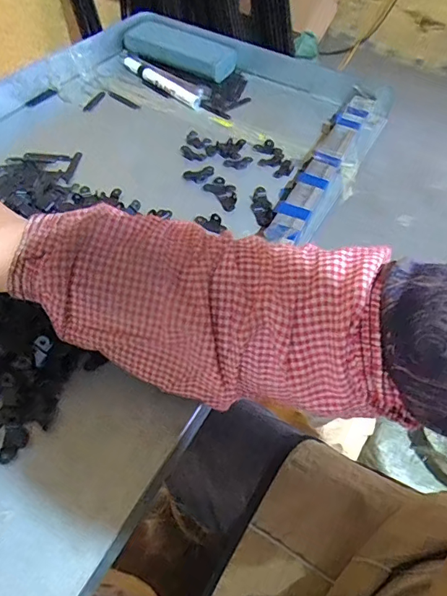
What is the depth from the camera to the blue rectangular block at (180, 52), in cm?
65.3
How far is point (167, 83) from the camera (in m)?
0.61
